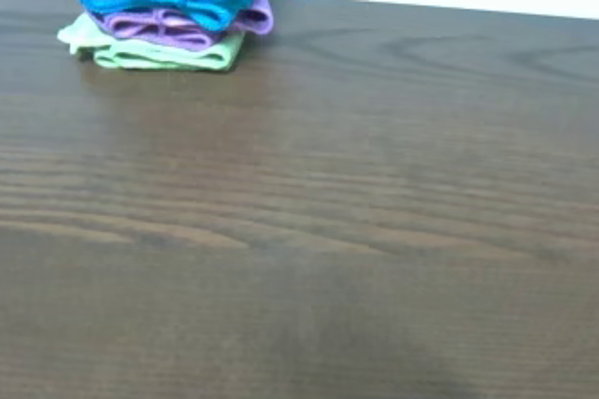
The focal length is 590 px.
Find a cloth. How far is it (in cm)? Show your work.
Pixel: (119, 54)
Endpoints: (58, 36), (236, 56)
Size in the image = √((236 - 58)² + (56 - 36)²) = 179 px
True size ≈ 13.9 cm
Distance = focal length · true size / size in the image = 590 · 13.9 / 179 = 45.8 cm
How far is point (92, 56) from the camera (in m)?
0.455
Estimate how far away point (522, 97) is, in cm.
46.3
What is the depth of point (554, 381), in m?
0.273
